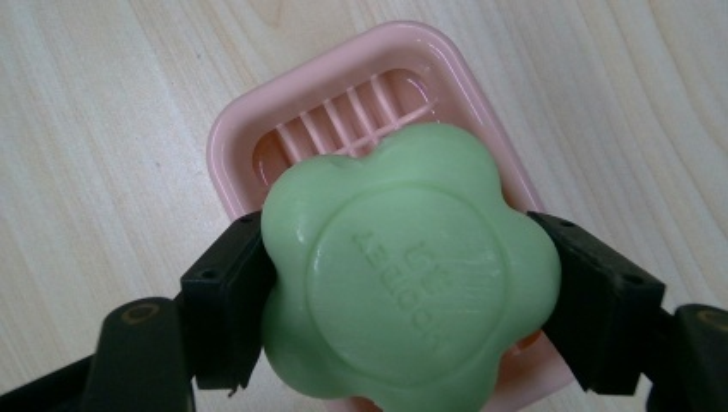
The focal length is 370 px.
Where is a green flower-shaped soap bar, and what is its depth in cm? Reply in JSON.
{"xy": [418, 268], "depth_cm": 6.8}
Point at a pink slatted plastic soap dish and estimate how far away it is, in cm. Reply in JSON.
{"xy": [392, 81], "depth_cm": 11.8}
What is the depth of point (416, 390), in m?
0.069
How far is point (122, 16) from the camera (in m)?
0.143
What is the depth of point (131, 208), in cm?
14.3
